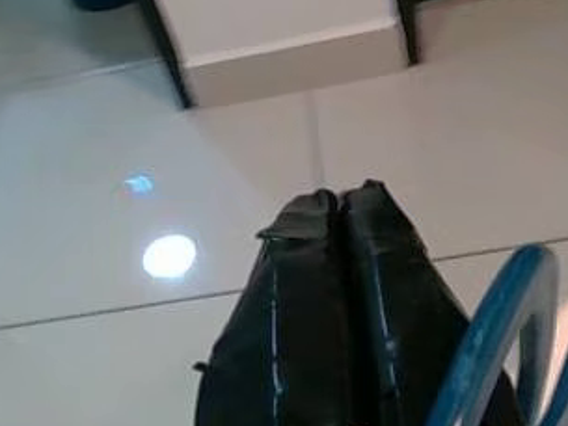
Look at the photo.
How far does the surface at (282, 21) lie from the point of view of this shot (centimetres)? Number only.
100.9

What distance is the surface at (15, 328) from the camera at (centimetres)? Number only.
94.3

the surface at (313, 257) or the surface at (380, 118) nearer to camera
surface at (313, 257)

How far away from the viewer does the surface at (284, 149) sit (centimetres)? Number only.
103.2

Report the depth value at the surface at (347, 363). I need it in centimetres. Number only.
7.1

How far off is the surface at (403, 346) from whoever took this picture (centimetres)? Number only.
7.1

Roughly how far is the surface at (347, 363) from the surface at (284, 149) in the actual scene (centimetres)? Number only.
96.7

